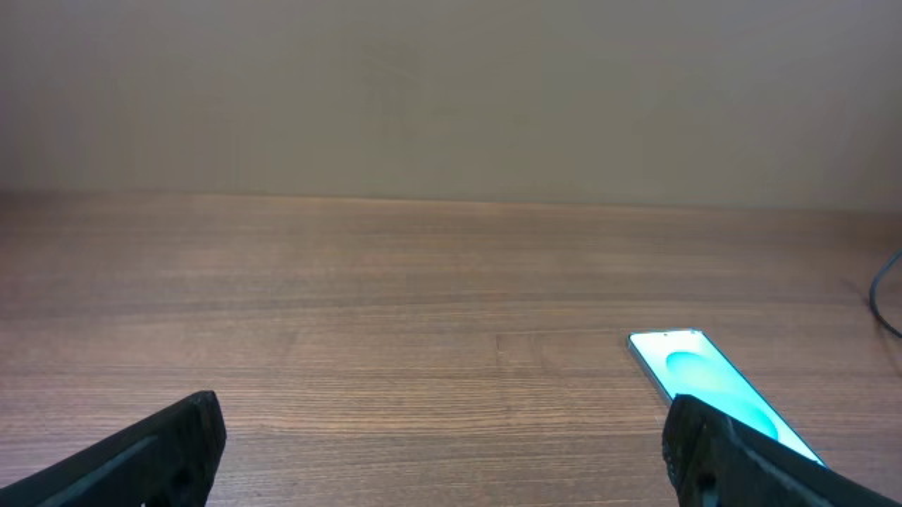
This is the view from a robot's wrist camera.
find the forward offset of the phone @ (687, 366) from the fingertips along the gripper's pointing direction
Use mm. It's 209 mm.
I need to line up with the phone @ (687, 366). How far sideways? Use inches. Probably 7.2 in to the right.
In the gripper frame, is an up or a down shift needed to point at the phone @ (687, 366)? Go down.
